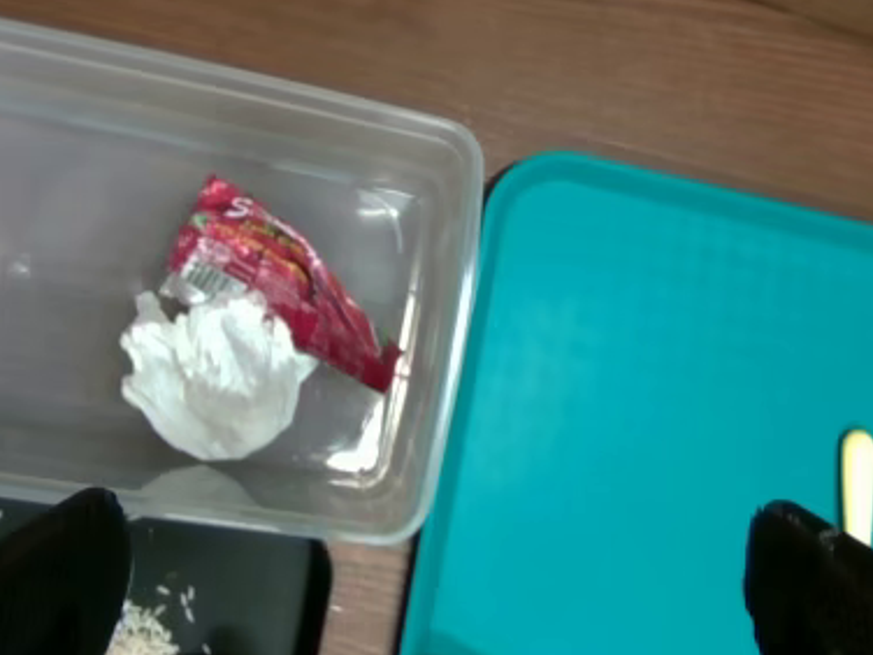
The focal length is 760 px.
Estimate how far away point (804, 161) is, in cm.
48.3
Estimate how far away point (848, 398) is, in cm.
46.2
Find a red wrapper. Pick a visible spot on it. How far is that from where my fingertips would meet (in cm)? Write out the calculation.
Where the fingertips would meet: at (433, 532), depth ≈ 9.5 cm
Red wrapper: at (240, 252), depth ≈ 39.7 cm
Forward = object depth − fingertip depth = 39.7 − 9.5 = 30.2 cm
Right of the fingertips ≈ -10.4 cm
Down from the fingertips ≈ -4.0 cm
Total distance = √(forward² + right² + down²) = √(30.2² + (-10.4)² + (-4.0)²) = 32.2 cm
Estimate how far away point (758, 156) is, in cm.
47.8
